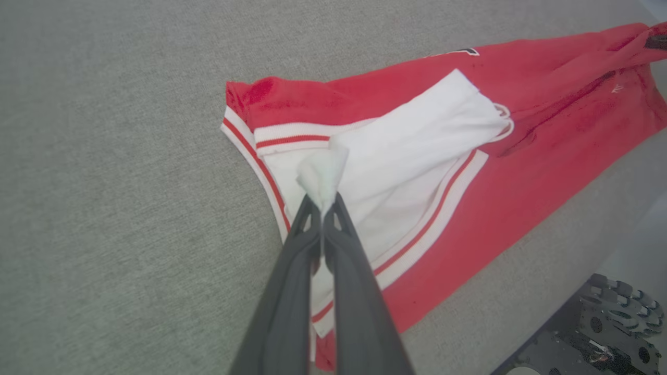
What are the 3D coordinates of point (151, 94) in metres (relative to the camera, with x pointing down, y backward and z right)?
(-0.062, -0.181, -0.132)

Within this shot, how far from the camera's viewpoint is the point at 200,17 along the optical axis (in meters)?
0.215

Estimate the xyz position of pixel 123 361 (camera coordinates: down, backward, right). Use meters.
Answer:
(0.099, -0.128, -0.113)

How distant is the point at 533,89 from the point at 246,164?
258 millimetres

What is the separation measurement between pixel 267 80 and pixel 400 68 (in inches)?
4.27

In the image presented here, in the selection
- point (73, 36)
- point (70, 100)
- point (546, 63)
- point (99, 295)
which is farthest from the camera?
point (546, 63)

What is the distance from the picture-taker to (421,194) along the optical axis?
0.178 m

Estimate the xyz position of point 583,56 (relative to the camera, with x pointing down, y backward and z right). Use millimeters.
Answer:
(-129, -253, 264)

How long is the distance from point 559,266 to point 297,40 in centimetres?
29.0

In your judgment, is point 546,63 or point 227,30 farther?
point 546,63

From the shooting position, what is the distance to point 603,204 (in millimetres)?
231

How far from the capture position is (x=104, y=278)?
13.8cm

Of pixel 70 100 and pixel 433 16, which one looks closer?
pixel 70 100

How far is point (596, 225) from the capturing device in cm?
22.4

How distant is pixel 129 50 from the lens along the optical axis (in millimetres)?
194

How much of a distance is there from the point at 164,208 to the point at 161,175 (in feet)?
0.072

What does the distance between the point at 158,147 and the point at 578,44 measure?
411mm

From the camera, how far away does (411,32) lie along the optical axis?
0.783ft

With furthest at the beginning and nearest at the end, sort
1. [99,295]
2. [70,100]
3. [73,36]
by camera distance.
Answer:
[73,36], [70,100], [99,295]

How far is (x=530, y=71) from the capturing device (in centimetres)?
23.9

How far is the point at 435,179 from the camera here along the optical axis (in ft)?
0.597

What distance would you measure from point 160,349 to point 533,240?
0.268 metres

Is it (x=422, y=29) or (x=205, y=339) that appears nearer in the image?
(x=205, y=339)
